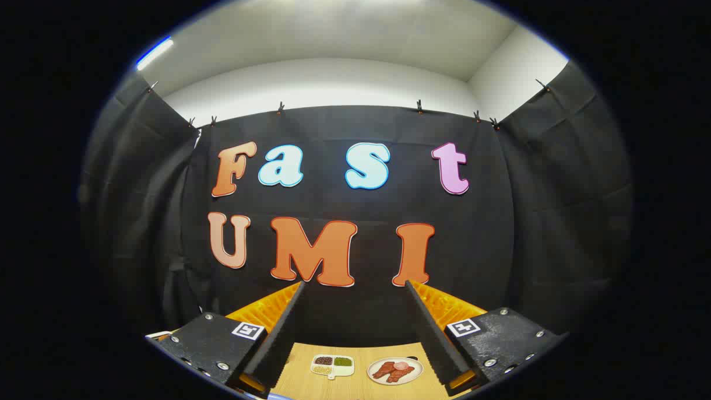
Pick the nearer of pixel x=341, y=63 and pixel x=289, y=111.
That would be pixel x=289, y=111.
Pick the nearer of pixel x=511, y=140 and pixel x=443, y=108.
That would be pixel x=511, y=140.
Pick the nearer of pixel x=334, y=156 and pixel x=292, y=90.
That would be pixel x=334, y=156.
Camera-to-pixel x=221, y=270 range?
Looks like 770 millimetres.
